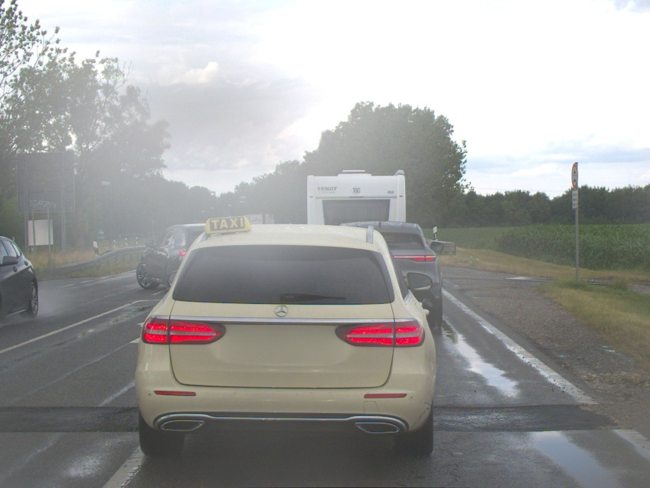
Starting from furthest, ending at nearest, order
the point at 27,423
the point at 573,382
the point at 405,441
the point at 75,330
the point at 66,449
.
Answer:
the point at 75,330, the point at 573,382, the point at 27,423, the point at 66,449, the point at 405,441

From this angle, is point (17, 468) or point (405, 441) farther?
point (17, 468)

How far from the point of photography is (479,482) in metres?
7.95

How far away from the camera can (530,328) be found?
20363mm

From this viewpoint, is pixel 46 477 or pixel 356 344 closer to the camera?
pixel 356 344

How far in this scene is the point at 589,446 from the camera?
9495mm

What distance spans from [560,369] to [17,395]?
18.1ft

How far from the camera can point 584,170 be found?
3229 cm

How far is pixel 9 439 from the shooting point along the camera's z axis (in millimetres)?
9691

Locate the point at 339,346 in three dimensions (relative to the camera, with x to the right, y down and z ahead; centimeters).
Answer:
(8, 57, 771)

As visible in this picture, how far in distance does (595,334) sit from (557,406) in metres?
8.59

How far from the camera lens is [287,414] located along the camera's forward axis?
7.66 metres

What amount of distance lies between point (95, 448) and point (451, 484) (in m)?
2.67

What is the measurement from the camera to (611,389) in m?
12.9

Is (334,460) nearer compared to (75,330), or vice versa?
(334,460)

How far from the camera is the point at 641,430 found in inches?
405

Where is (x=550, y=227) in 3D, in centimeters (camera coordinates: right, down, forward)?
(1261, -88, 7760)

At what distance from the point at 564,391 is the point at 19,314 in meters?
11.3

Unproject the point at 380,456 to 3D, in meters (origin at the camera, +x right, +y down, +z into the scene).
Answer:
(0.34, 1.30, 8.56)

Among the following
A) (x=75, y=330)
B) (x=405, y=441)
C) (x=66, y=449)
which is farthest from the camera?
(x=75, y=330)

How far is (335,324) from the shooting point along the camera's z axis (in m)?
7.75

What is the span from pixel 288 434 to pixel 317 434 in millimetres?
165

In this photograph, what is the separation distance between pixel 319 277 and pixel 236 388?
766 mm
